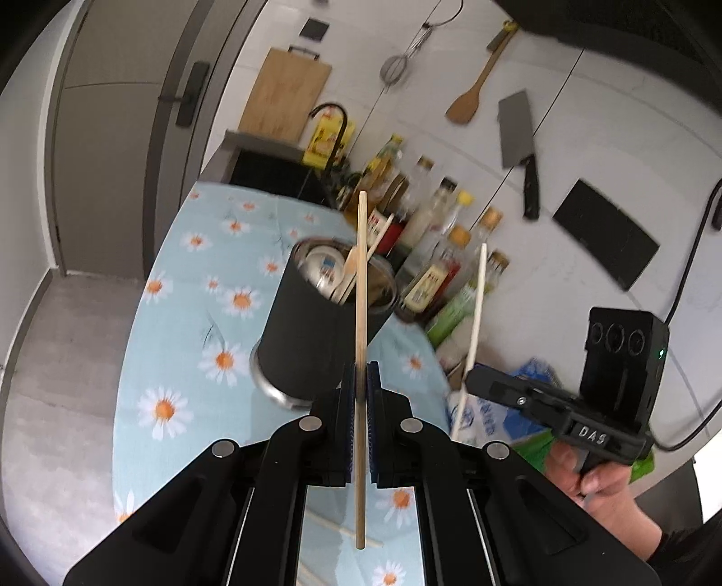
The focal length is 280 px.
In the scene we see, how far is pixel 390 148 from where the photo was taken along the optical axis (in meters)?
0.70

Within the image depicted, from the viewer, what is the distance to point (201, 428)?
0.23m

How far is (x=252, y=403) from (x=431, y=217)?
0.47 m

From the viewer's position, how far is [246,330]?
1.131ft

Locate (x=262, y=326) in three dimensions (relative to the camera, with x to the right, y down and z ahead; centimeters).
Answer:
(-13.6, 3.4, 36.1)

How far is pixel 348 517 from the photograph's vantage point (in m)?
0.22

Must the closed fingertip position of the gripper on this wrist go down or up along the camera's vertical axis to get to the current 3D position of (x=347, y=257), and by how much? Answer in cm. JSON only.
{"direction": "up", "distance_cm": 8.0}

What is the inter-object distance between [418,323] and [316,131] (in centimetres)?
86.8

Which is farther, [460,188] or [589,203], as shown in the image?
[460,188]

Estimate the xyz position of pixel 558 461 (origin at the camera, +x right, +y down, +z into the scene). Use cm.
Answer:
(15.7, 12.8, 15.5)

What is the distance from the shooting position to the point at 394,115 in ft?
2.66

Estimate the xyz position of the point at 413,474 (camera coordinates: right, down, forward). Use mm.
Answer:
(14, 47, 64)

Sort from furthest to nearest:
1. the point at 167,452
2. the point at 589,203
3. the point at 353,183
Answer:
the point at 353,183, the point at 589,203, the point at 167,452

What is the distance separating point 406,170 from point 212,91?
33.66 inches

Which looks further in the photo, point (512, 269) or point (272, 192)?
point (272, 192)

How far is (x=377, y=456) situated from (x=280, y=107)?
3.766ft

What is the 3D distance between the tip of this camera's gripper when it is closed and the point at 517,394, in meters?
0.10

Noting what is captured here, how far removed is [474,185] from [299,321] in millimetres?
481

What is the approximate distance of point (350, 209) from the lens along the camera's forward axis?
0.72 metres

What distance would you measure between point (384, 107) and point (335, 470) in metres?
1.13

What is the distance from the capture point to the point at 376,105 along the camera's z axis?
3.093 feet

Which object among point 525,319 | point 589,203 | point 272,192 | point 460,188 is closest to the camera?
point 589,203

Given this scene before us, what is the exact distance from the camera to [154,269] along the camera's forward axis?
0.33 metres

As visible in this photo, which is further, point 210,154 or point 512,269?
point 210,154

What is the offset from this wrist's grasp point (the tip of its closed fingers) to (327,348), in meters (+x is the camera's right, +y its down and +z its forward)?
(-0.030, 0.006, 0.109)

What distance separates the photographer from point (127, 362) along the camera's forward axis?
0.22 meters

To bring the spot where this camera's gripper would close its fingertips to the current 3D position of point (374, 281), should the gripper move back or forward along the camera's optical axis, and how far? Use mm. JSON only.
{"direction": "forward", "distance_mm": 155}
